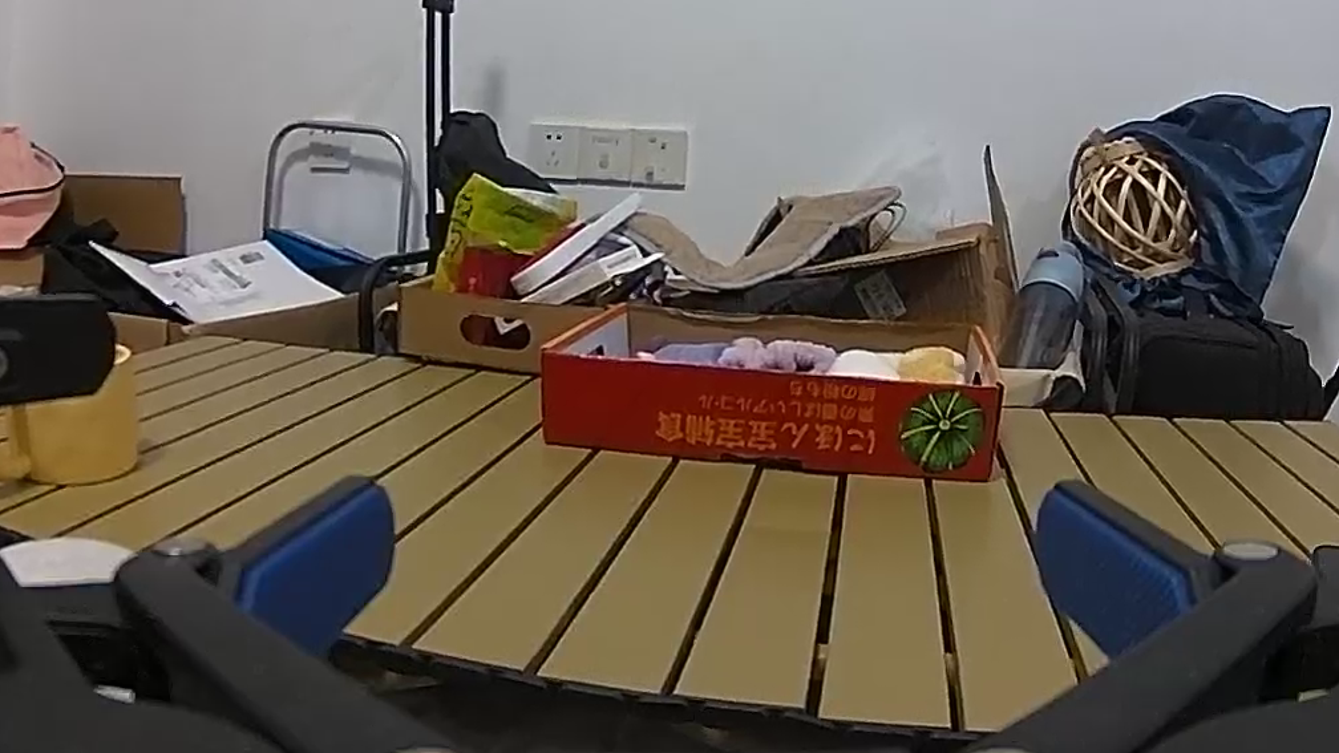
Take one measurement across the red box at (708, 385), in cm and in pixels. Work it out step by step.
Physical size ≈ 33.0 cm
Edges: (541, 374), (1001, 406)
Size in the image = sqrt((1001 - 541)^2 + (406 - 374)^2) = 461 px
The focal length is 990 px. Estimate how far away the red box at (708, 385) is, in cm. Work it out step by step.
Distance from the camera = focal length * physical size / size in the image = 990 * 33.0 / 461 = 70.9 cm
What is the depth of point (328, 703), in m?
0.06
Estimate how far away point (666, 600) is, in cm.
46.9
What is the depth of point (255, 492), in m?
0.57
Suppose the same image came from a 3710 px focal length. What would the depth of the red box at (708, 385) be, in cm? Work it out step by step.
Distance from the camera = focal length * physical size / size in the image = 3710 * 33.0 / 461 = 265.6 cm
